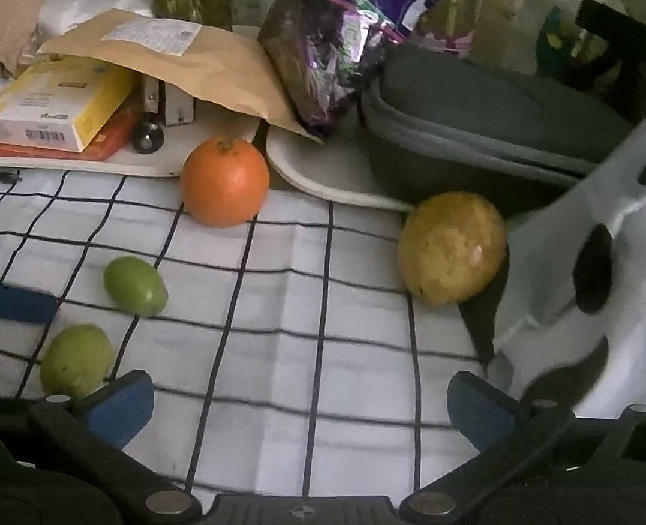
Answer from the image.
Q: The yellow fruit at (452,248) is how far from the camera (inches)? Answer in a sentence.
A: The yellow fruit at (452,248) is at a depth of 8.4 inches.
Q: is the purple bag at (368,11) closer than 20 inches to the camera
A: yes
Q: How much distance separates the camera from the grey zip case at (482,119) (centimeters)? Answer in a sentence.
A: Looking through the camera, the grey zip case at (482,119) is about 23.2 centimeters away.
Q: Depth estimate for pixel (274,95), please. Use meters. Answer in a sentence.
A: The distance from the camera to pixel (274,95) is 0.296 meters.
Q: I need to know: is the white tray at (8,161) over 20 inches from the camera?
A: no
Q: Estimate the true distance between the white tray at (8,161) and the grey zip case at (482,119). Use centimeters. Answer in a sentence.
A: The grey zip case at (482,119) lies at a distance from the white tray at (8,161) of about 31.8 centimeters.
